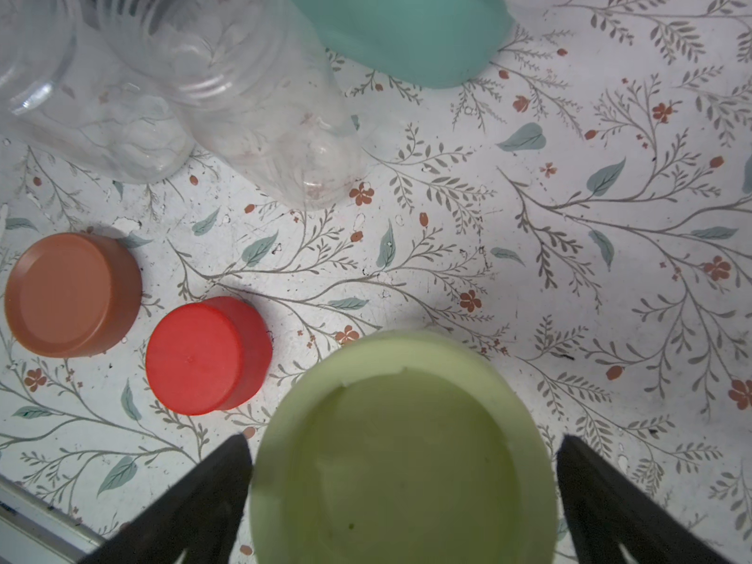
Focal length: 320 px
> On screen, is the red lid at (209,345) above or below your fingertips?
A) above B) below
A) above
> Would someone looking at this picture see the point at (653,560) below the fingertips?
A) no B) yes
B) yes
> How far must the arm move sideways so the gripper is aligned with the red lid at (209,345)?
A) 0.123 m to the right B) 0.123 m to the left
B) 0.123 m to the left
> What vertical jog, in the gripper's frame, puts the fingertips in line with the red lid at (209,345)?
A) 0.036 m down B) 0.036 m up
A) 0.036 m down
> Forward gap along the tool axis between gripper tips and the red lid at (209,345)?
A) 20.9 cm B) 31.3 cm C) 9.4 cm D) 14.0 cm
C) 9.4 cm
